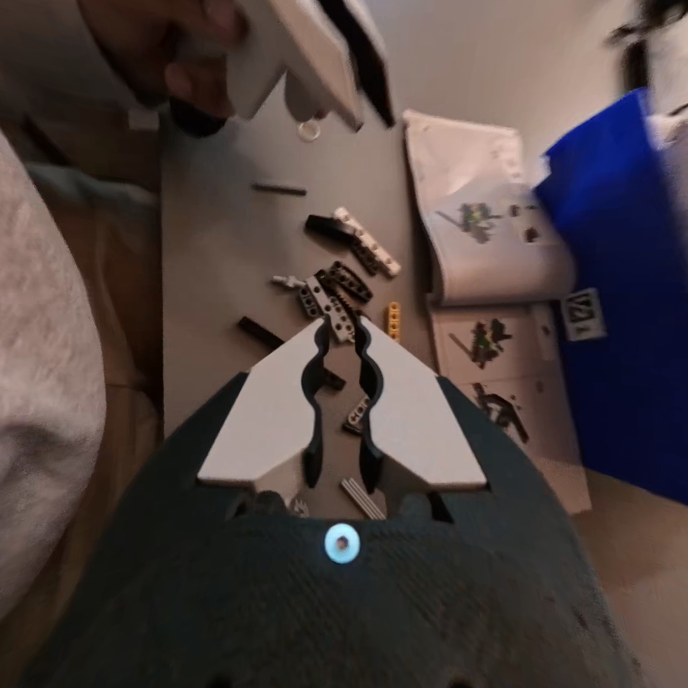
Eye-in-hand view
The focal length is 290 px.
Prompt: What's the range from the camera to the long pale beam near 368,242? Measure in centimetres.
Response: approx. 23.2 cm

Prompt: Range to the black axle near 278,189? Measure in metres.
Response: approx. 0.228 m

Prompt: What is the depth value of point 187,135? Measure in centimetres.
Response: approx. 21.9 cm

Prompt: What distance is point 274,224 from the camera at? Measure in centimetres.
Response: approx. 22.4 cm

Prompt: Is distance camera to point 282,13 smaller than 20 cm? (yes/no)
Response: yes

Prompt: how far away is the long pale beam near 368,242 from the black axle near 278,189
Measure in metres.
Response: approx. 0.081 m

